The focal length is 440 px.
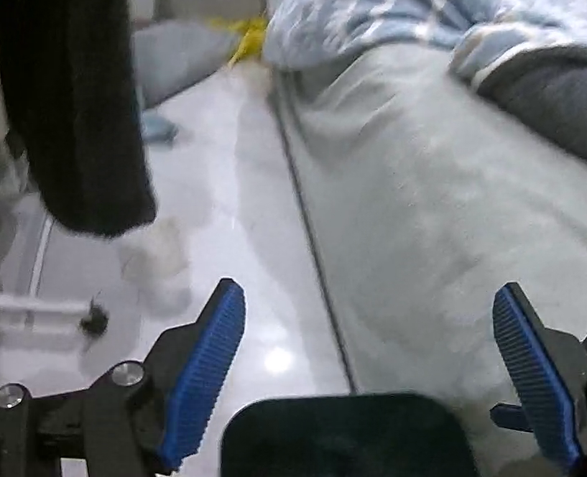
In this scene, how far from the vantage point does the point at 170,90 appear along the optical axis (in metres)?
1.162

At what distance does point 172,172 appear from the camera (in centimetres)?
97.1

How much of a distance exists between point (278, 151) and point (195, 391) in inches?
40.64

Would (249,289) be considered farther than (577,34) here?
Yes

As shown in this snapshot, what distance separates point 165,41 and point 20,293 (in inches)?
34.96

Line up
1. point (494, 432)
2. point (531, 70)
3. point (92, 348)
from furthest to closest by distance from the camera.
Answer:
1. point (92, 348)
2. point (531, 70)
3. point (494, 432)

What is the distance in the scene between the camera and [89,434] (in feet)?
0.223

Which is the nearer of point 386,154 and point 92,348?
point 386,154

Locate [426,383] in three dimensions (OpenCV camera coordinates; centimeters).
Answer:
(12.7, 14.9, 41.4)

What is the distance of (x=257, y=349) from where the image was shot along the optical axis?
2.353 feet

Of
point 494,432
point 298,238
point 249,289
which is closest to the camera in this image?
point 494,432

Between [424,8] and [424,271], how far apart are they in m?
0.456

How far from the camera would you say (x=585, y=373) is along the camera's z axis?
73 millimetres

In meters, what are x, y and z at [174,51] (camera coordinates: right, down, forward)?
(-0.370, -0.537, 1.199)

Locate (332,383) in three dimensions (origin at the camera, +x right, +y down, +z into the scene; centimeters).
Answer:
(5.6, 23.7, 69.4)

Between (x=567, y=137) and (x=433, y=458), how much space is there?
15.33 inches

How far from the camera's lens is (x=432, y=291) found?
16.46 inches

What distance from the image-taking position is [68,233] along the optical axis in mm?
798

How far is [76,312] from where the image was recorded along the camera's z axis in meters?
0.630

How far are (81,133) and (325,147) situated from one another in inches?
18.35

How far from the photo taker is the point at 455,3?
1.981 ft

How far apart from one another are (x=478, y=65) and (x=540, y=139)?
121mm
